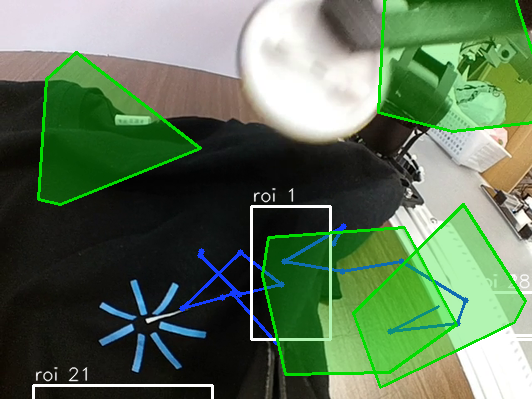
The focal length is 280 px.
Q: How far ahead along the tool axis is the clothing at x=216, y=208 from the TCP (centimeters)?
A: approximately 9 cm
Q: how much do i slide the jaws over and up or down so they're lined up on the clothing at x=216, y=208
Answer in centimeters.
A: left: 4 cm, up: 2 cm
